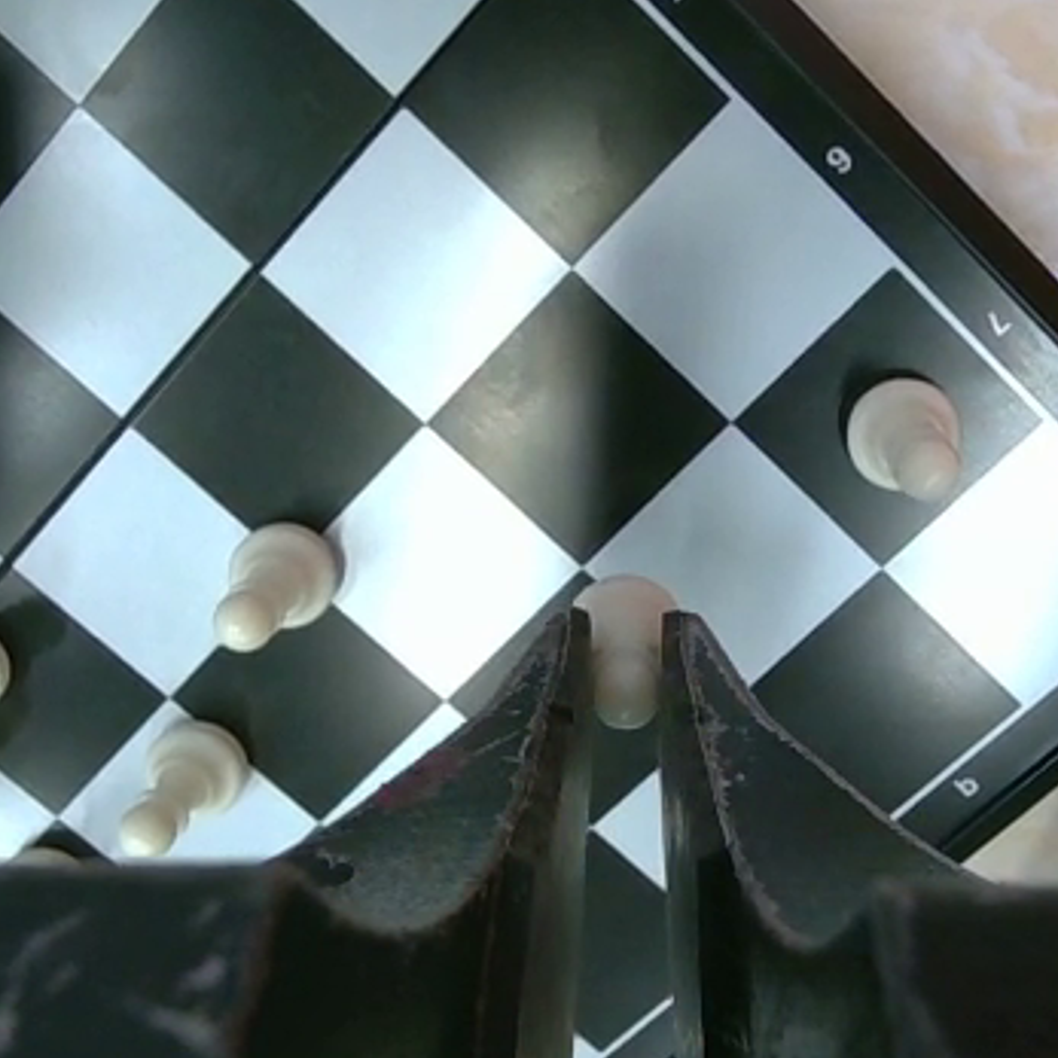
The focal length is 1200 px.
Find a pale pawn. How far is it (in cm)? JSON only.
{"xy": [282, 565], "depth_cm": 17.4}
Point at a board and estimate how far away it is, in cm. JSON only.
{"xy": [208, 153], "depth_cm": 16.5}
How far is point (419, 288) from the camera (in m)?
0.17
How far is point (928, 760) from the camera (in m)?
0.19
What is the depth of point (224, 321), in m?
0.17
